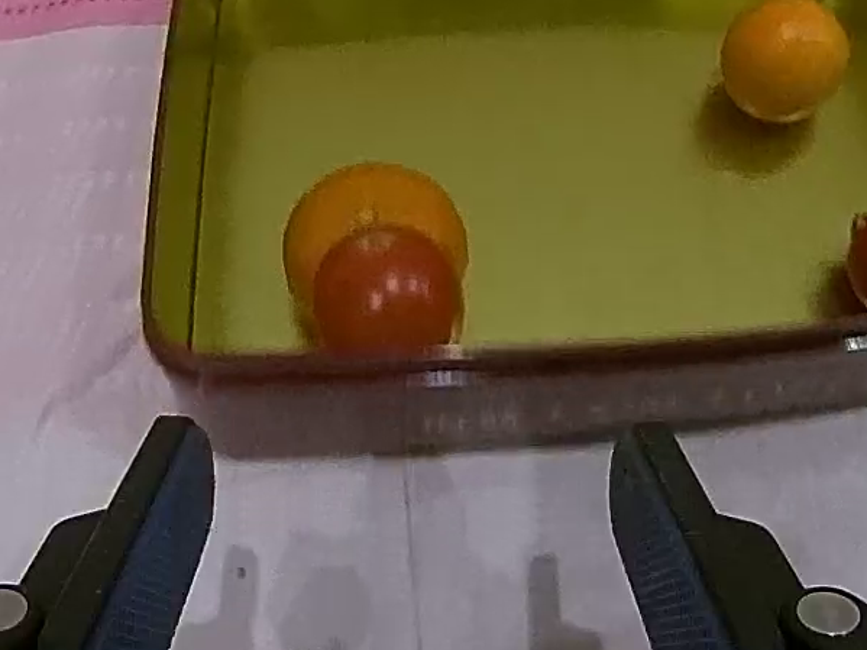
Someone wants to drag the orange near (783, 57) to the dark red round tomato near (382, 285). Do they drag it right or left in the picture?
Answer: left
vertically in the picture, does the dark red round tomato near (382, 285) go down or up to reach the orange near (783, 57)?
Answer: up
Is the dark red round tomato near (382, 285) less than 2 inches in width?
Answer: yes
